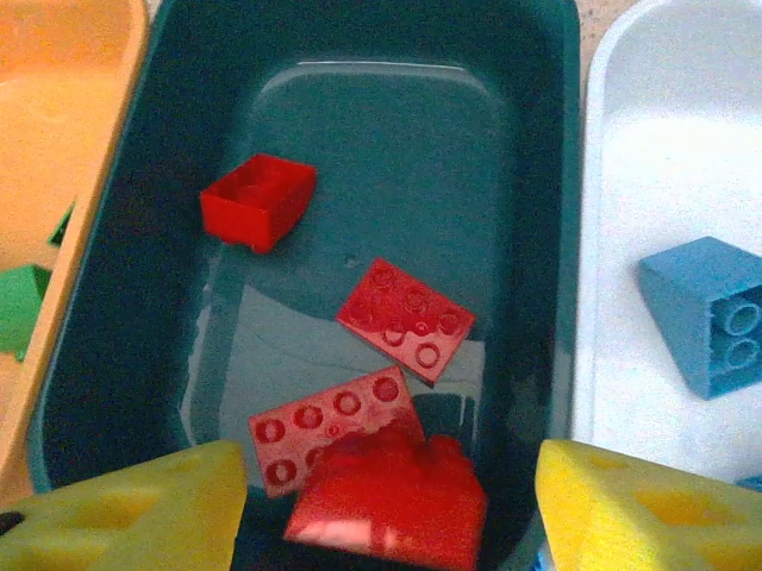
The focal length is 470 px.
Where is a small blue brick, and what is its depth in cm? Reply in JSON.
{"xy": [699, 286], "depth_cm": 17.0}
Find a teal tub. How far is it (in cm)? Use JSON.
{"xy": [432, 110], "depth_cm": 23.2}
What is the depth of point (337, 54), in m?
0.236
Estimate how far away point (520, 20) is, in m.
0.189
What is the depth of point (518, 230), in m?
0.195
